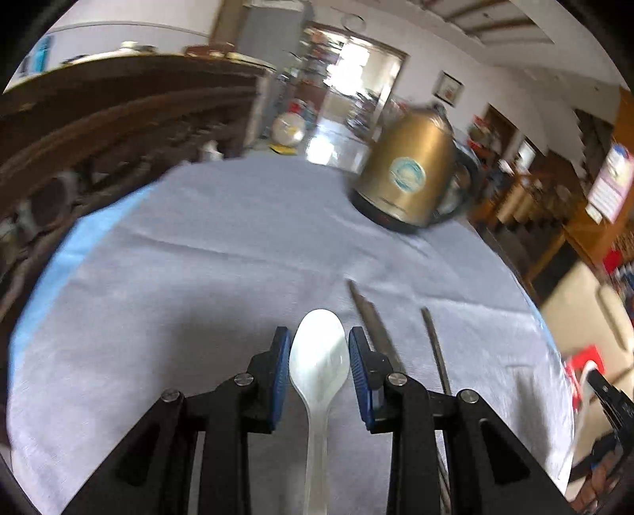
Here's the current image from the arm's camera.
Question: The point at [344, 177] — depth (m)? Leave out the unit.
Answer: 0.50

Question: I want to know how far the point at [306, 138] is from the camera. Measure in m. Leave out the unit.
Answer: 2.96

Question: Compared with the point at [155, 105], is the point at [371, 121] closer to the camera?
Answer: No

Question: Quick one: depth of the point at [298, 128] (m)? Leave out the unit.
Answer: 2.16

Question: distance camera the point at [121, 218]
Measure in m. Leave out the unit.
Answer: 0.22

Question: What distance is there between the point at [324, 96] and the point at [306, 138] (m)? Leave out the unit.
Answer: 1.39

